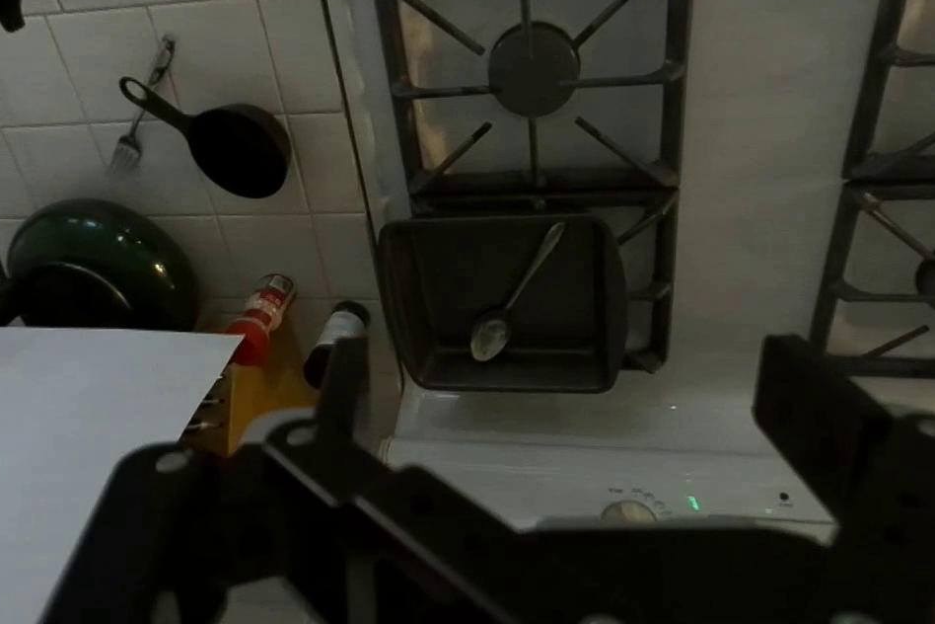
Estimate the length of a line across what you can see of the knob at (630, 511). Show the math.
Actual size ≈ 4.9 cm
Edge pixels: (603, 511), (653, 511)
Apparent size = 653 - 603 = 50 px
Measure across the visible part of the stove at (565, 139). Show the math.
Actual size ≈ 26.8 cm
Edge pixels: (397, 129), (681, 147)
Apparent size = sqrt((681 - 397)^2 + (147 - 129)^2) = 285 px
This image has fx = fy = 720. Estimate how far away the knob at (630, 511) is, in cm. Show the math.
Depth = focal length * actual size / apparent size = 720 * 4.9 / 50 = 70.6 cm
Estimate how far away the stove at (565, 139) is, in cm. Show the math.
Depth = focal length * actual size / apparent size = 720 * 26.8 / 285 = 67.7 cm
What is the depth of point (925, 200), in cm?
66.3
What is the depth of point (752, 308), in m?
0.771
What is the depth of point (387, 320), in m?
0.789
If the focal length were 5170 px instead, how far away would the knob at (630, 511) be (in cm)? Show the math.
Depth = focal length * actual size / apparent size = 5170 * 4.9 / 50 = 506.7 cm
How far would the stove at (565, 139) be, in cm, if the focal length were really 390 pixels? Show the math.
Depth = focal length * actual size / apparent size = 390 * 26.8 / 285 = 36.7 cm
